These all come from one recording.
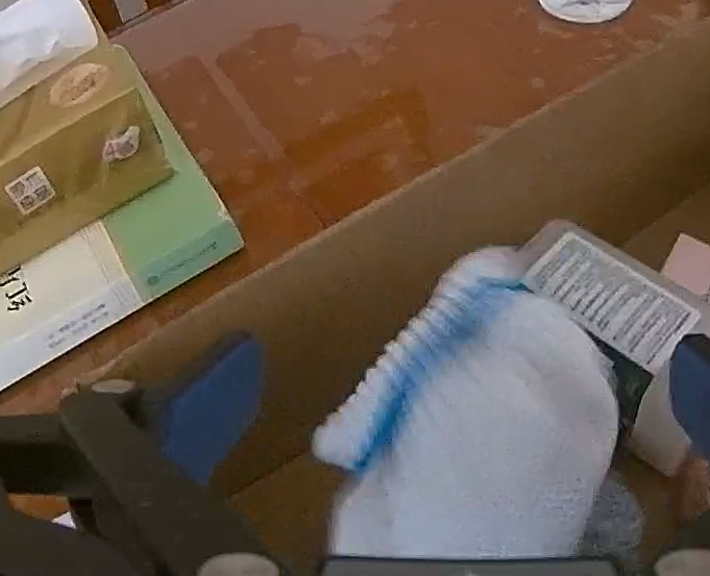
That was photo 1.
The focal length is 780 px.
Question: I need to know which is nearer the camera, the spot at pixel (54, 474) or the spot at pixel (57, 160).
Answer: the spot at pixel (54, 474)

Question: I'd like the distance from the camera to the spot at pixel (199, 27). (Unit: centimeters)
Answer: 47.0 cm

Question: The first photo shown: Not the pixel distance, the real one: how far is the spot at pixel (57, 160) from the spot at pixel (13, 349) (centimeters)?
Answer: 8.7 cm

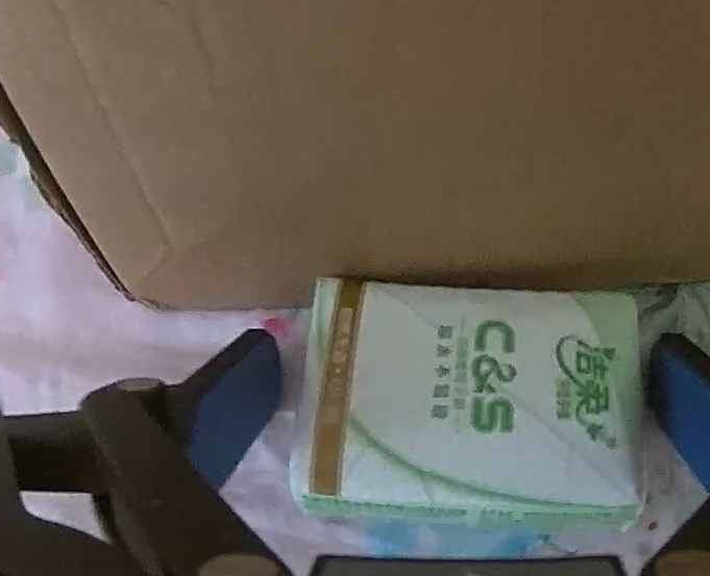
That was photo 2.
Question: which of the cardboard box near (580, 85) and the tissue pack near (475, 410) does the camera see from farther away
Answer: the tissue pack

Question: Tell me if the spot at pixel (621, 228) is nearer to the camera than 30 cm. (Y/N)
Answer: Y

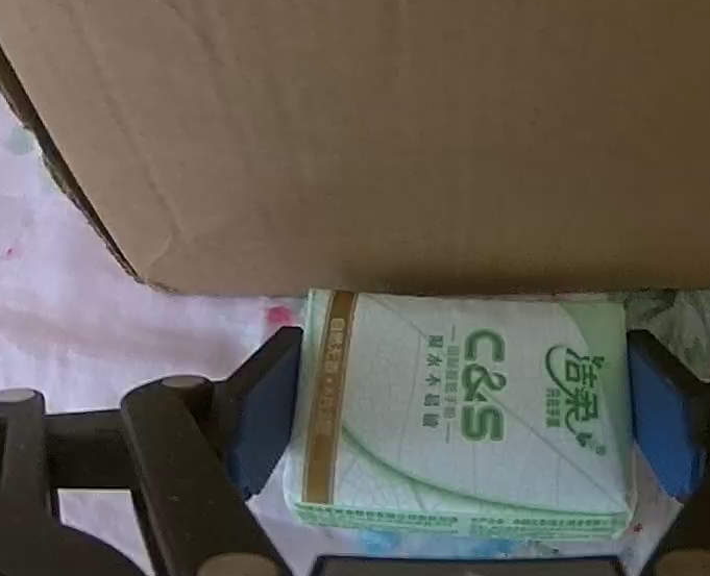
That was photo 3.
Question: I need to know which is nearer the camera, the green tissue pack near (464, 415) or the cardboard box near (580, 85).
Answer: the cardboard box

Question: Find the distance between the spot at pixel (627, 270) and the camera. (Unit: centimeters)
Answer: 15.3 cm

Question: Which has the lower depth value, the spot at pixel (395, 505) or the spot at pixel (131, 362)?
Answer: the spot at pixel (395, 505)

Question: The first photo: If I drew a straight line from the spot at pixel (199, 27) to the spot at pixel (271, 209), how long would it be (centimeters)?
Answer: 16.9 cm

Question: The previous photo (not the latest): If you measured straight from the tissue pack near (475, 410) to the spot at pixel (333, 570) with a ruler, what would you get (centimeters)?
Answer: 7.8 cm

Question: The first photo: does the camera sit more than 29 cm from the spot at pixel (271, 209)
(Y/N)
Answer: Y

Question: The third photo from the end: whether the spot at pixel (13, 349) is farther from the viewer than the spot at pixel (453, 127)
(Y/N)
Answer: N

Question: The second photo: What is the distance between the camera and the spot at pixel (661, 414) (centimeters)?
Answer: 13.9 cm

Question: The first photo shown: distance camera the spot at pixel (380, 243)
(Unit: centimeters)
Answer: 22.9 cm

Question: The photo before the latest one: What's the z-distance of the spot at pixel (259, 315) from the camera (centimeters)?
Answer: 17.2 cm

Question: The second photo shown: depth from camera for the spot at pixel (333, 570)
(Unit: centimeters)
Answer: 6.3 cm

